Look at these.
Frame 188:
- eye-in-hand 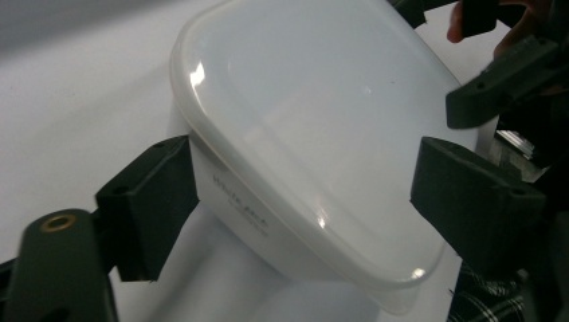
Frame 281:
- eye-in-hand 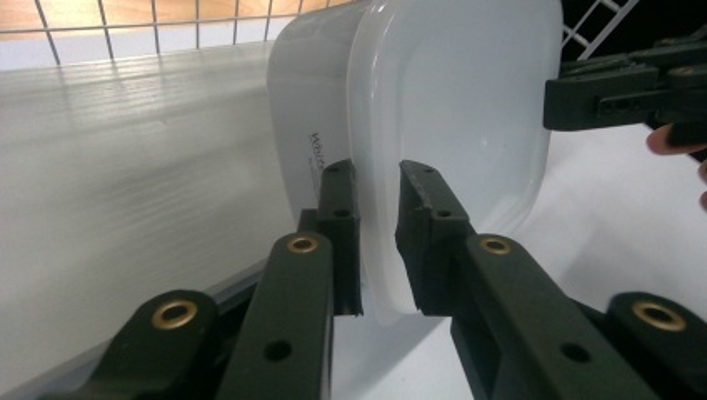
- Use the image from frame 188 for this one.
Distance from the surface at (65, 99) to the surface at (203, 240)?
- About 0.100 metres apart.
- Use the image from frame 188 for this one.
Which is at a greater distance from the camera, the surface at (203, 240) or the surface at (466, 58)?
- That would be the surface at (466, 58).
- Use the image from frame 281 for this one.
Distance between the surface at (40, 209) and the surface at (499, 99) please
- About 0.200 metres, straight-line.
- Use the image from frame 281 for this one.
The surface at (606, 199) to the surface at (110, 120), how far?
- The distance is about 0.367 metres.
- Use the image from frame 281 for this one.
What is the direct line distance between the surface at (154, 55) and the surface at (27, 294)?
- 0.154 metres or so.
